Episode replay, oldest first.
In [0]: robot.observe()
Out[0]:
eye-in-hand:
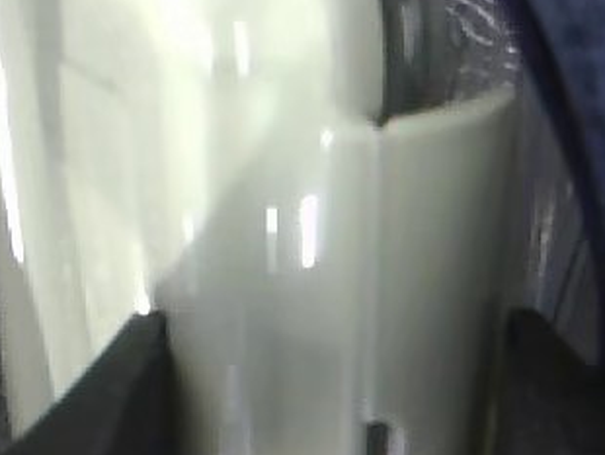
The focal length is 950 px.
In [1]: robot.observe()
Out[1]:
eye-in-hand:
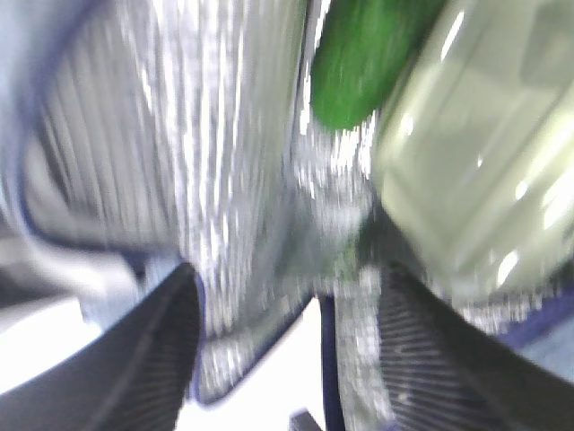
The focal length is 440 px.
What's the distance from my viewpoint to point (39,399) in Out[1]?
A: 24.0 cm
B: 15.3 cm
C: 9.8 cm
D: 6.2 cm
D
